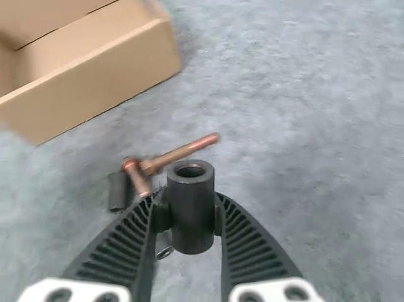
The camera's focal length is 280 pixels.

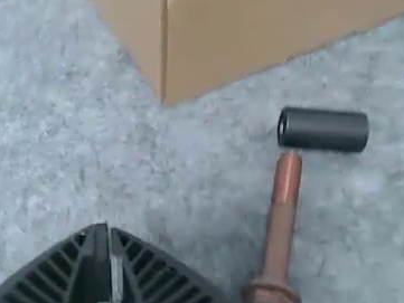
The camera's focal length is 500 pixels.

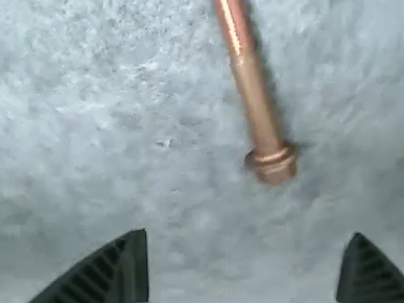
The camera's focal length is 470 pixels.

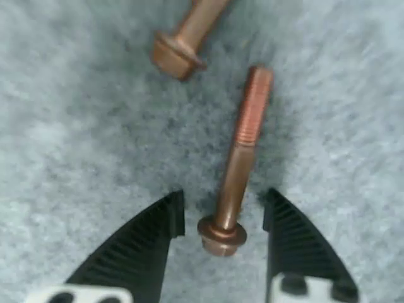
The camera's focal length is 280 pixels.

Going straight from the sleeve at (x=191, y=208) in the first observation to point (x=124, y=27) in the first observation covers 0.336 m.
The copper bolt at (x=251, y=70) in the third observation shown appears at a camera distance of 0.162 m.
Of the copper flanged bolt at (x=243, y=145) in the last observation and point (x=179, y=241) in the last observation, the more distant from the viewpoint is point (x=179, y=241) in the last observation.
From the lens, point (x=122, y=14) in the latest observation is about 0.096 m away.
